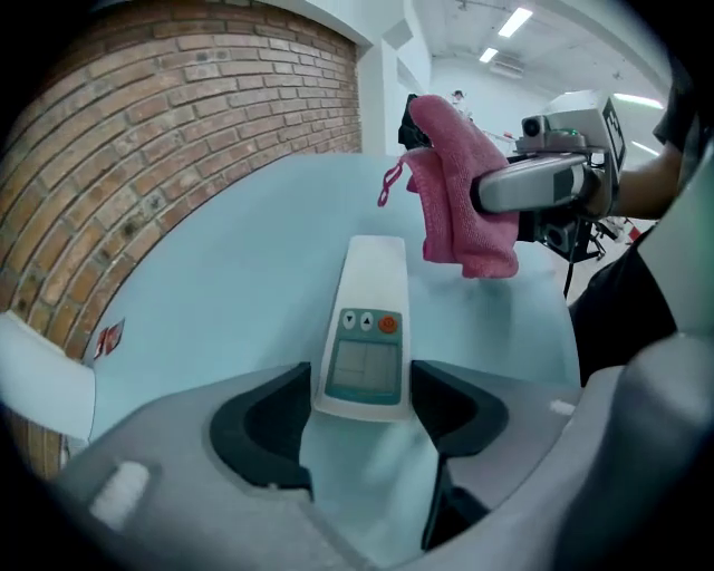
The breadth of the white remote control seen at (365, 335) is about 5.6 cm.
The segment joining the folded pink cloth seen at (452, 206) and the white remote control seen at (365, 335) has a length of 10.2 cm.
Of the folded pink cloth seen at (452, 206) and the white remote control seen at (365, 335), the one nearer the lens is the folded pink cloth.
